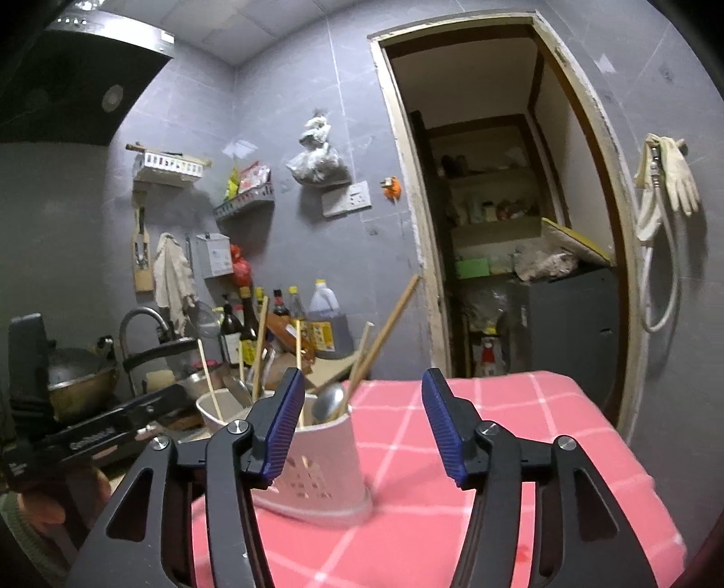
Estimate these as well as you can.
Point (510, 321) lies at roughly 1431 millimeters from the camera.
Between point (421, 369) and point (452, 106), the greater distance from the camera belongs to point (452, 106).
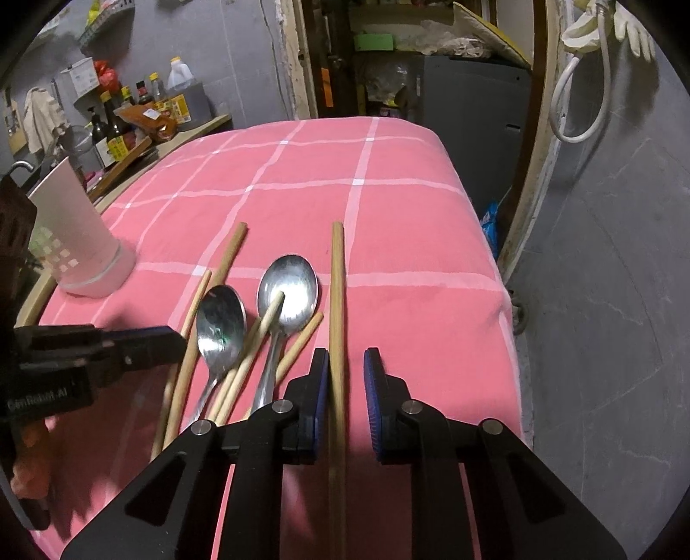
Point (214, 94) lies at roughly 577 millimeters from the camera.
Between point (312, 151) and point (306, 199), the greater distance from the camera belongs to point (312, 151).
